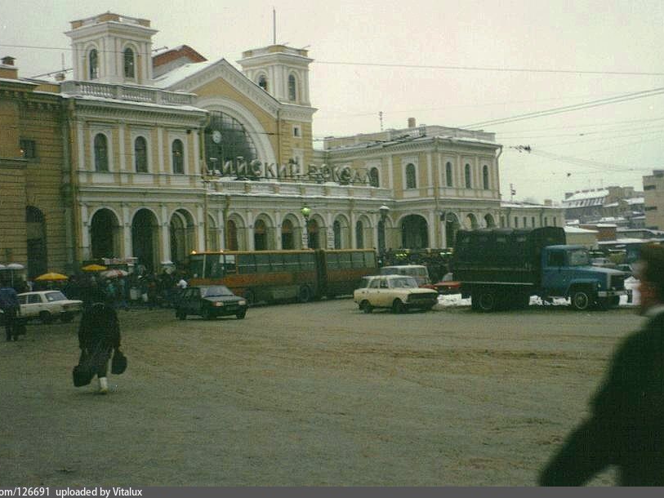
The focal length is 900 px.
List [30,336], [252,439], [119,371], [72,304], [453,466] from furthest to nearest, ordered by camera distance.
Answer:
[72,304] > [30,336] > [119,371] > [252,439] > [453,466]

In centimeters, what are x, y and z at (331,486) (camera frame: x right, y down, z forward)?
(-1, 197, 747)

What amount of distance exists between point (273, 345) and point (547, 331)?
7.18m

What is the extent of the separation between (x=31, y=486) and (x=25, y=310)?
96.5ft

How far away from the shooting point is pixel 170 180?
55.7m

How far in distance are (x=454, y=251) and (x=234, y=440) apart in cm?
2583

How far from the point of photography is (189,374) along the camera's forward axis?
54.0ft

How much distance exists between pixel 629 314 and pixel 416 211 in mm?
51276

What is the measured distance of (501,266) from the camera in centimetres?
3308

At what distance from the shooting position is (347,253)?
5103 centimetres

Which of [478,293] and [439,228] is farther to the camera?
[439,228]

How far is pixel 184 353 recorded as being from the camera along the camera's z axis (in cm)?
2076

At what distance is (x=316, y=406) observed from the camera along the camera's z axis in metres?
12.1

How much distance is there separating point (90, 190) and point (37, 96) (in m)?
5.80

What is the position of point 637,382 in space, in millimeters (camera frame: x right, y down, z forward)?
(1322, 578, 3885)

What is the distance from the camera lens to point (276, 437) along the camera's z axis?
32.3 ft

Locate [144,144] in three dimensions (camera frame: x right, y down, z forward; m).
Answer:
(-11.41, -6.35, 54.84)

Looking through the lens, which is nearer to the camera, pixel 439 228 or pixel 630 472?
pixel 630 472

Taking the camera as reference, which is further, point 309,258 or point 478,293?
point 309,258

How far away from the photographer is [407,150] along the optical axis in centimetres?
7986

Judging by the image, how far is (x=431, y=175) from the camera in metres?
78.9

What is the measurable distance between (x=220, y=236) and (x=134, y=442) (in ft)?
163

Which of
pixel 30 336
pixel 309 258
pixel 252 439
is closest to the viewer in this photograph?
pixel 252 439
